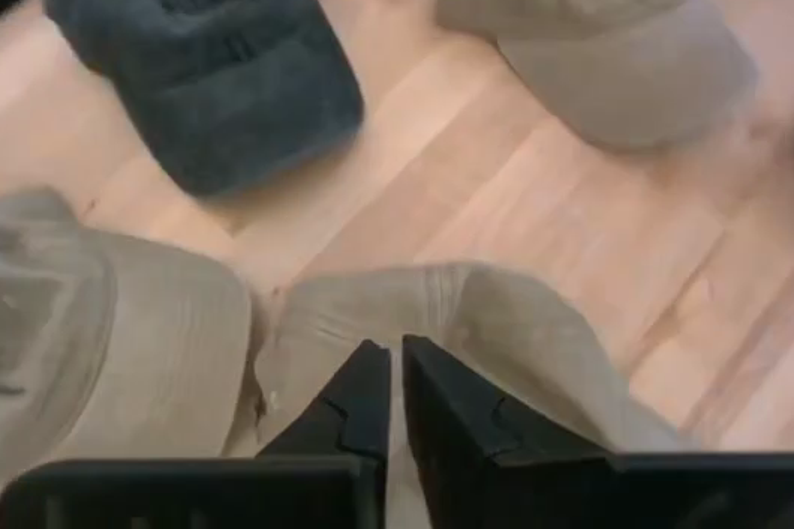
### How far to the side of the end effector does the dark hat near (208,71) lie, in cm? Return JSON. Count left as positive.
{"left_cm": 9.6}

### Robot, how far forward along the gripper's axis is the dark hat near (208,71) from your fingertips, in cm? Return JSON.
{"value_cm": 22.6}

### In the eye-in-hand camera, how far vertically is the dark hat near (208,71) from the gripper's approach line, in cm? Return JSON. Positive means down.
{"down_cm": -6.6}

